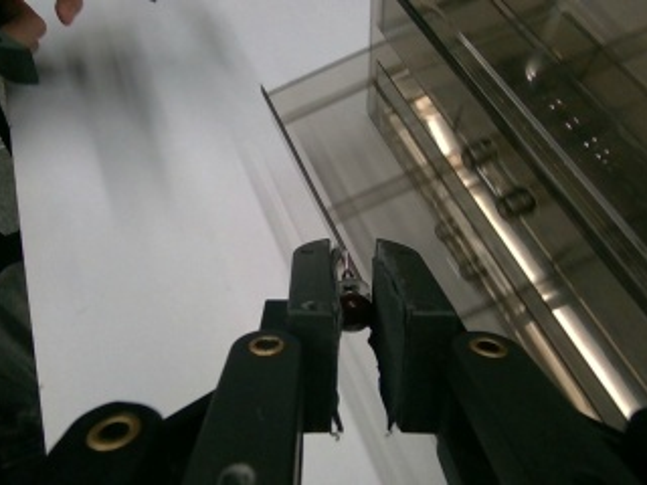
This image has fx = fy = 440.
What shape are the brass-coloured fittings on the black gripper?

They are round rings.

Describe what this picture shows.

A black gripper reaches over a white surface beside a clear, smoky-looking plastic structure, with part of a person's hand at the top left.

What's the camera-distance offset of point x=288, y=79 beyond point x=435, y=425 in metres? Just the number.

0.245

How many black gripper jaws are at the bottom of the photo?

There are two black gripper jaws.

